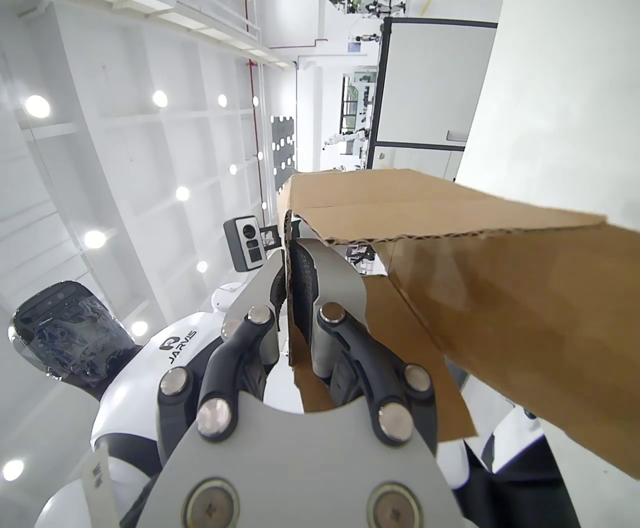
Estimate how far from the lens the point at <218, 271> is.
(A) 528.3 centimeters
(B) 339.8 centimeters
A

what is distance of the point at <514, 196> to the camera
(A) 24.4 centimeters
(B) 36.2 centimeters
B

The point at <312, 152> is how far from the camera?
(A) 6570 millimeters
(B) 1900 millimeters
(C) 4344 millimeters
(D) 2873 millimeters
A

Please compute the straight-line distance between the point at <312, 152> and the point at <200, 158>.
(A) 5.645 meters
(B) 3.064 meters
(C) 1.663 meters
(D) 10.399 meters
B

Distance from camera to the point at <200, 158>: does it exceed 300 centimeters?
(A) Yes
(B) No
A

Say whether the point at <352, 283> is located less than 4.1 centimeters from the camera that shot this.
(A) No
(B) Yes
A

